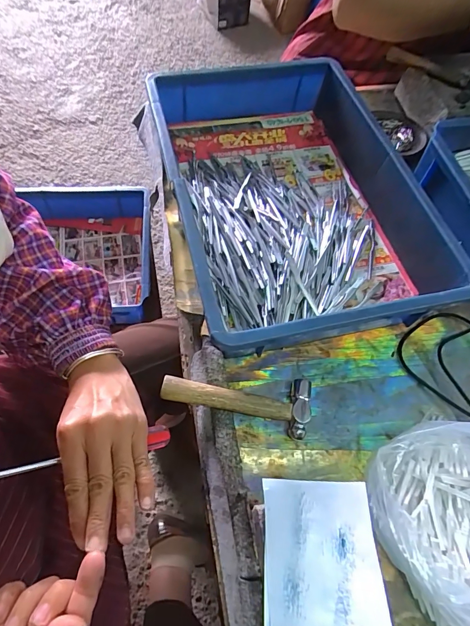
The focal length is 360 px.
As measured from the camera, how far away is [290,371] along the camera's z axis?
40.1cm

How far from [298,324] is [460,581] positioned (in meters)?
0.245

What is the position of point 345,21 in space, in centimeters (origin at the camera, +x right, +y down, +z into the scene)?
(18.5, -49.5, 66.5)

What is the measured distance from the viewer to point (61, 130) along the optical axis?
4.317 ft

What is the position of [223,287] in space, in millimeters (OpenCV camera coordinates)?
(-15, -28, 422)

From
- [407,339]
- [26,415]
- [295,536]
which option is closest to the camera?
[295,536]

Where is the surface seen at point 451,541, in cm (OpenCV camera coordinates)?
(18.2, 19.4, 30.6)

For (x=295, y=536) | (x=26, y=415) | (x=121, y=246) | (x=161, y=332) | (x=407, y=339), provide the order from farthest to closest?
(x=121, y=246) > (x=161, y=332) > (x=407, y=339) > (x=26, y=415) > (x=295, y=536)

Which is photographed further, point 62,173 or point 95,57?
point 95,57

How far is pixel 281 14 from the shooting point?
1966mm

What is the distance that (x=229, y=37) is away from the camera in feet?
5.579

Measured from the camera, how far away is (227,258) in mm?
436

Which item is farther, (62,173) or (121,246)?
(62,173)

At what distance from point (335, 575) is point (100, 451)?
0.210 meters

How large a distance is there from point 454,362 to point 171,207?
0.399 metres

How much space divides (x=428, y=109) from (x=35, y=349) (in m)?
0.672

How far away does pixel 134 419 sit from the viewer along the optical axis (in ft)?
0.929

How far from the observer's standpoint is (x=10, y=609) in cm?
20.7

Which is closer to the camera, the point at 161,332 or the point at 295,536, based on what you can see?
the point at 295,536

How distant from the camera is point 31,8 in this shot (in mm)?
1605

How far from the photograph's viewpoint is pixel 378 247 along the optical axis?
49.8 centimetres

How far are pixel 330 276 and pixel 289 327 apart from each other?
0.145 m

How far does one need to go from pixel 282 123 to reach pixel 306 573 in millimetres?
618
